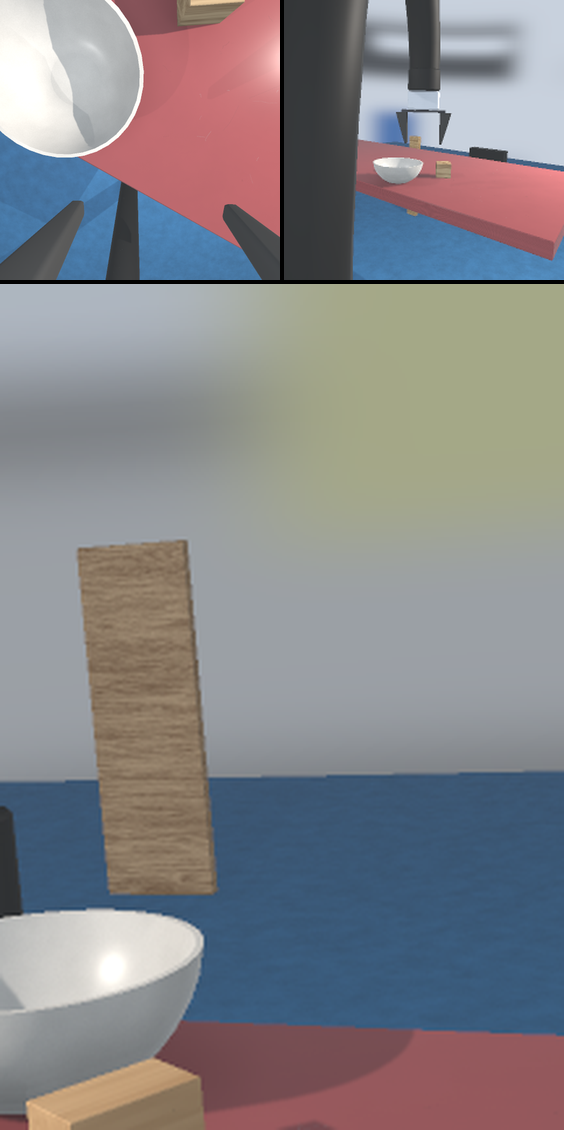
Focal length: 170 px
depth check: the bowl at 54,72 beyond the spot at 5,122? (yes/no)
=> Yes
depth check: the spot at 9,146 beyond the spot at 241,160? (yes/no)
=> Yes
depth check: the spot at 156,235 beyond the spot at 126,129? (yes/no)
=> Yes
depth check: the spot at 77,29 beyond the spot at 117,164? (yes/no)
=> No
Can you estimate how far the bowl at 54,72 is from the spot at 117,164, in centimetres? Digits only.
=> 11.5
